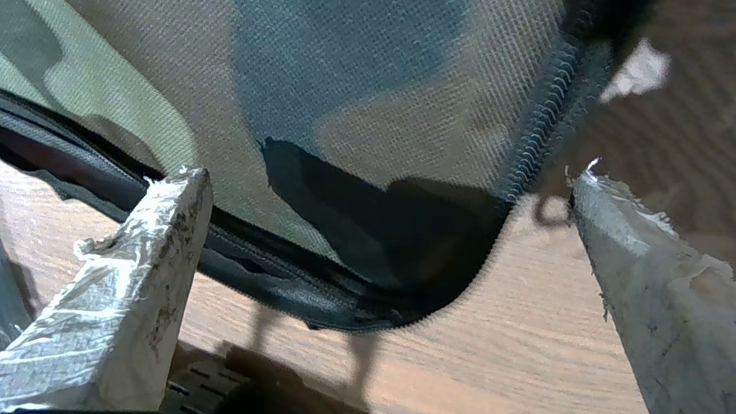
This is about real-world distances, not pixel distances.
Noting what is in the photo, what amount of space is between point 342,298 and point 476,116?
0.08 meters

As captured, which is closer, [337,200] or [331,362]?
[337,200]

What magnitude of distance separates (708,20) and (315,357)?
0.36m

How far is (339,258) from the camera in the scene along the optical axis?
0.16 metres

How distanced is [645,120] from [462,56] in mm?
195

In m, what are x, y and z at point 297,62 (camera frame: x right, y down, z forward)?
(-0.020, -0.041, 0.133)

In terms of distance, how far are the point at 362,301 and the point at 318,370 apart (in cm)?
29.4

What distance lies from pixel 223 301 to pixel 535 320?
0.902 feet

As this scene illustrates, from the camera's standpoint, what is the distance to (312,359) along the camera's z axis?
0.43m

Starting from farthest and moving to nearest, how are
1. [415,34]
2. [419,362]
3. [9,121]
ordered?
[419,362] > [9,121] > [415,34]

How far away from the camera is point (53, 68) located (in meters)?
0.16

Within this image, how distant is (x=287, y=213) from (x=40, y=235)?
497mm

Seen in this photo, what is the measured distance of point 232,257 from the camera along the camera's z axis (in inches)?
7.09

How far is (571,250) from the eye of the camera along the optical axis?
303 mm

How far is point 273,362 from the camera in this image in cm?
44.9

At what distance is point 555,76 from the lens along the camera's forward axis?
110mm

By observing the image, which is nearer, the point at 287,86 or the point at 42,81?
the point at 287,86

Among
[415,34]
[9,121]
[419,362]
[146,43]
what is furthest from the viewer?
[419,362]

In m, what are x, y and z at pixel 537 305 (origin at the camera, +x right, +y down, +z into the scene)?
(0.115, 0.068, 0.325)

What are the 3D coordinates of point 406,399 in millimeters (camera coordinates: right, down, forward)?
(33, 165, 403)

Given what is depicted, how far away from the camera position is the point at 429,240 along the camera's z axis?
147mm

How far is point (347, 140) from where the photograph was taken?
0.14 m

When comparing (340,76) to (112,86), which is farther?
(112,86)
